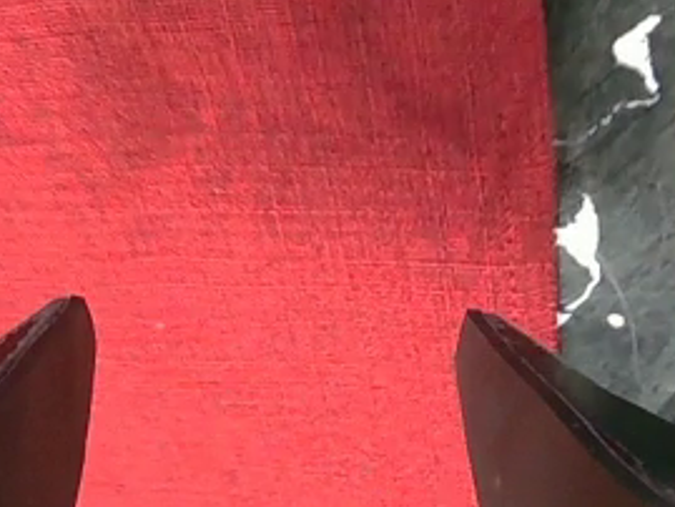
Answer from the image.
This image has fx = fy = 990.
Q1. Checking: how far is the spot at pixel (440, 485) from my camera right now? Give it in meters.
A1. 0.207 m.

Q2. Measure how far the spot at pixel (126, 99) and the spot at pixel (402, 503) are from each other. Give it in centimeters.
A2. 10.5 cm.

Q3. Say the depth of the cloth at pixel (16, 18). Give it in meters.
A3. 0.157 m.

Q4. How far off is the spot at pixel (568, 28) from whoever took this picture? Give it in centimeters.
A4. 14.2 cm.

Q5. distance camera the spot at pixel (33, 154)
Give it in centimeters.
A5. 17.4 cm.

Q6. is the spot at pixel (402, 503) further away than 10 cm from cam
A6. Yes.

